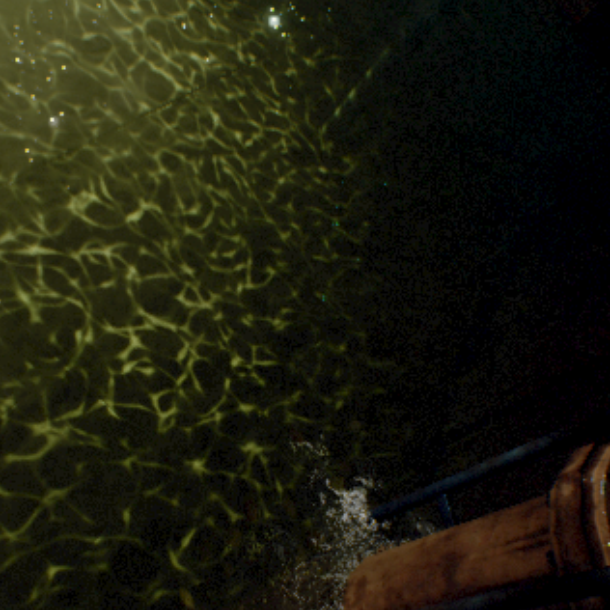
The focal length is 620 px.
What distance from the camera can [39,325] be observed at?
7.93m

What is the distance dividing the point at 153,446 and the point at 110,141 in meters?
5.53

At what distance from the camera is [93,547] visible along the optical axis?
671 cm

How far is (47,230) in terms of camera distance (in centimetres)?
904

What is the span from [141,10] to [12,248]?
245 inches

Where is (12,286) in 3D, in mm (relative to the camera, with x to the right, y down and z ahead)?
(-3933, -243, 8014)

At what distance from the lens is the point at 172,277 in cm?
1017

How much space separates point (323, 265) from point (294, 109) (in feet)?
14.4

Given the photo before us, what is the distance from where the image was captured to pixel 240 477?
839cm

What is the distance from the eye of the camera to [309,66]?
16.2 meters

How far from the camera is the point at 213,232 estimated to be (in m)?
11.3

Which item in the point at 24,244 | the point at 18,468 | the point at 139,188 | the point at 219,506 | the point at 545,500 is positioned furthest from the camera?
the point at 139,188

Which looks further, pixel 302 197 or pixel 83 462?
pixel 302 197

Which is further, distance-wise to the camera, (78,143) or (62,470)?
(78,143)

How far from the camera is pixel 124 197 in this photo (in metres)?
10.5

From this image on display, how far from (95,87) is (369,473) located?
7884 millimetres

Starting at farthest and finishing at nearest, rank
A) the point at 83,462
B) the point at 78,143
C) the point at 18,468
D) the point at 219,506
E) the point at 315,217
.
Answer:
the point at 315,217, the point at 78,143, the point at 219,506, the point at 83,462, the point at 18,468

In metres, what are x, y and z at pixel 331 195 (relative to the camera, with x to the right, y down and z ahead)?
(0.44, -2.22, 14.42)

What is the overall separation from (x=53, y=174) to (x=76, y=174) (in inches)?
15.7

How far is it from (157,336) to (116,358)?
0.90 meters

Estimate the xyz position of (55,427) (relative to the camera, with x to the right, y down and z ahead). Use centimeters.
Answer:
(-317, 153, 733)

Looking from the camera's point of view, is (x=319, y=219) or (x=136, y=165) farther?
(x=319, y=219)

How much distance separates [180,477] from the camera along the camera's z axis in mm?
7930
